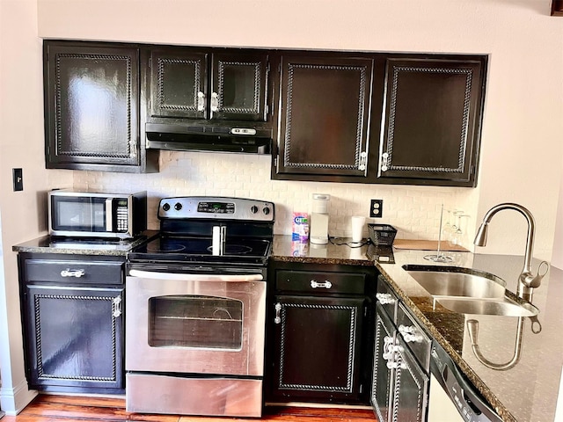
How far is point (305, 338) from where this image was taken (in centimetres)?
230

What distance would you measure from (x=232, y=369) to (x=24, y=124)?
1.74 meters

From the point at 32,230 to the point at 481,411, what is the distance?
7.80 ft

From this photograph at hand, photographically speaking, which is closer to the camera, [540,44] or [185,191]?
[540,44]

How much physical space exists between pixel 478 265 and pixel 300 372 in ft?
3.61

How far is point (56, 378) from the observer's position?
92.5 inches

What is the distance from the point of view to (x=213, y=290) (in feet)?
7.23

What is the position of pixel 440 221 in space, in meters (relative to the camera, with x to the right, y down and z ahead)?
(1.01, 0.07, 2.71)

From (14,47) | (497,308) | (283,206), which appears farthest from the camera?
(283,206)

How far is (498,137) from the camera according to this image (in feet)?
7.77

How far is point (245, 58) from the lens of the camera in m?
2.42

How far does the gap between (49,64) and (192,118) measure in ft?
2.84

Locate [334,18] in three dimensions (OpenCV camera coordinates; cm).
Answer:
(29, -106, 236)

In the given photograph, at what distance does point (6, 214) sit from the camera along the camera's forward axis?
2186mm

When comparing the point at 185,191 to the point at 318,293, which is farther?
the point at 185,191

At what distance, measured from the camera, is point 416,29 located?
92.5 inches

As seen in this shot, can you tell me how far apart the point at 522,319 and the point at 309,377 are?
1.25 meters

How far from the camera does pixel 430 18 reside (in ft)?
7.68

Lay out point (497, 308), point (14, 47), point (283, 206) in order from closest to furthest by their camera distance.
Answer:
point (497, 308) → point (14, 47) → point (283, 206)

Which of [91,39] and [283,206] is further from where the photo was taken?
[283,206]

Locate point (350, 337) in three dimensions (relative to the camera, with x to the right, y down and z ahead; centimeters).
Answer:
(37, 68, 229)

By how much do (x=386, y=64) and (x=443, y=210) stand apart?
3.32 ft

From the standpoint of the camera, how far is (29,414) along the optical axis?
2.28 m
